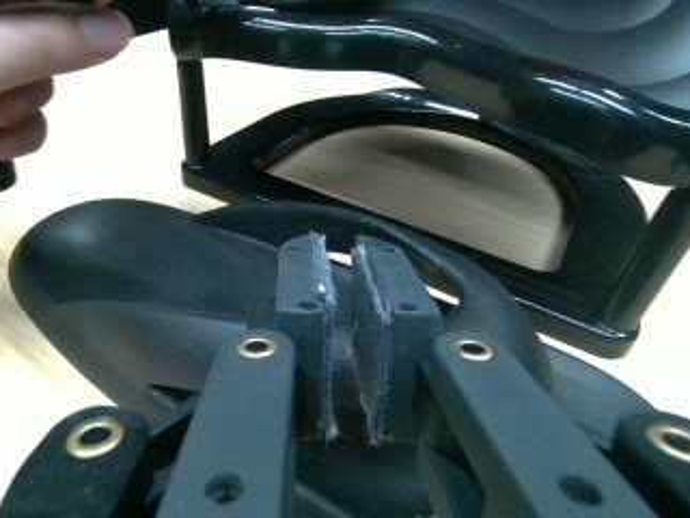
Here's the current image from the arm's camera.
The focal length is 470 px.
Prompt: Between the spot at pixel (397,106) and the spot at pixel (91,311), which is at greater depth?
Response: spot at pixel (397,106)

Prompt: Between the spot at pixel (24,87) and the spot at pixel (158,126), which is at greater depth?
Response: spot at pixel (158,126)

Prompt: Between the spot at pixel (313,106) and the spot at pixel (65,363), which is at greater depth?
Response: spot at pixel (313,106)

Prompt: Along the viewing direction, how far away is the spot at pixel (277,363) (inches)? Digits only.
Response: 2.7

